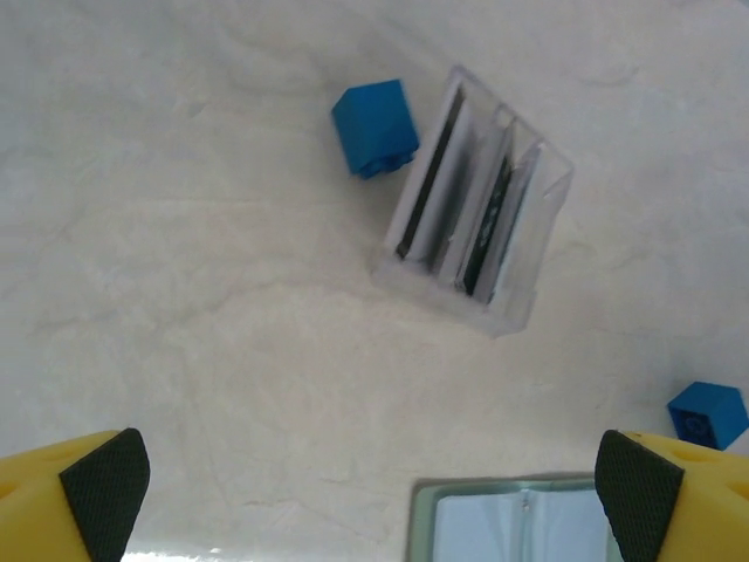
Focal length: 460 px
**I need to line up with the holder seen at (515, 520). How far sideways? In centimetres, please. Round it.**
right: 9cm

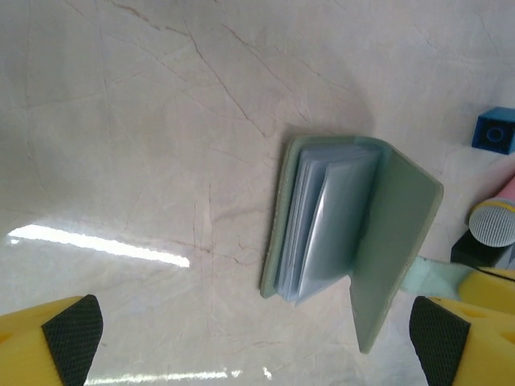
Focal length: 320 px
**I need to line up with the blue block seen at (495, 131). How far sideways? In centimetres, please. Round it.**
right: 22cm

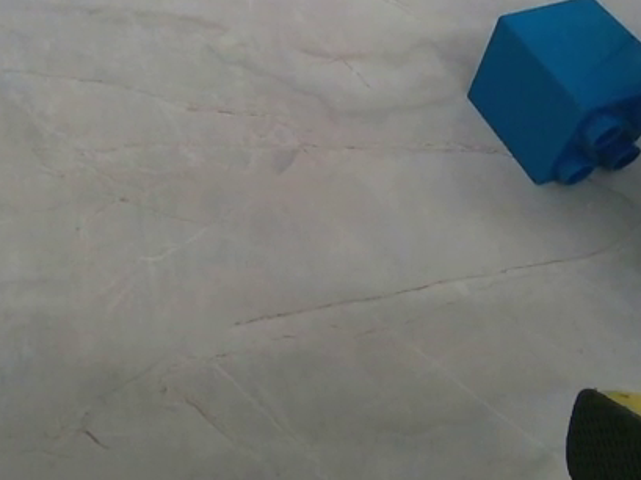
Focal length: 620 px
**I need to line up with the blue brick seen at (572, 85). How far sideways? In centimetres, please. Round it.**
right: 8cm

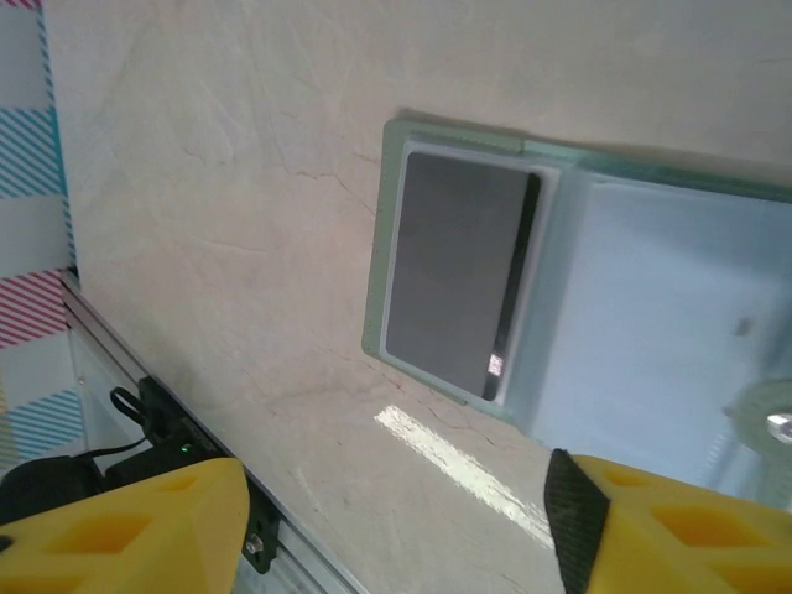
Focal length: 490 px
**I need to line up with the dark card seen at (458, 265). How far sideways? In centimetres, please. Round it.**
right: 2cm

